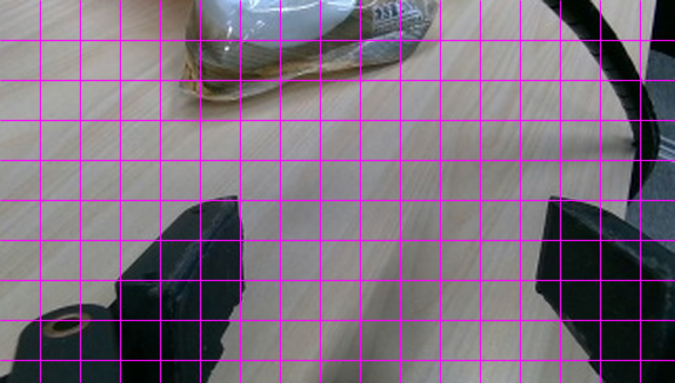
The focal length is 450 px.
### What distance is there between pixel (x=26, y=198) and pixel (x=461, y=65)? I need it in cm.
Approximately 21.6 cm.

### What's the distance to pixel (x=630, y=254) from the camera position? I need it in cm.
Approximately 7.3 cm.

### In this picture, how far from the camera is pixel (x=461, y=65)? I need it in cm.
Approximately 25.3 cm.

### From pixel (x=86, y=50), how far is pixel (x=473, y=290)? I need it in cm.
Approximately 21.0 cm.

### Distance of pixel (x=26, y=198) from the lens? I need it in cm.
Approximately 17.1 cm.

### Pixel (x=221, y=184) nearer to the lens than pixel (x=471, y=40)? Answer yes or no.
Yes.

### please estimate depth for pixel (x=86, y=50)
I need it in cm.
Approximately 22.3 cm.

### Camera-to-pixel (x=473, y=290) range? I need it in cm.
Approximately 17.0 cm.

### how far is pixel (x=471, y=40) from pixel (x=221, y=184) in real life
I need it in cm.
Approximately 17.6 cm.

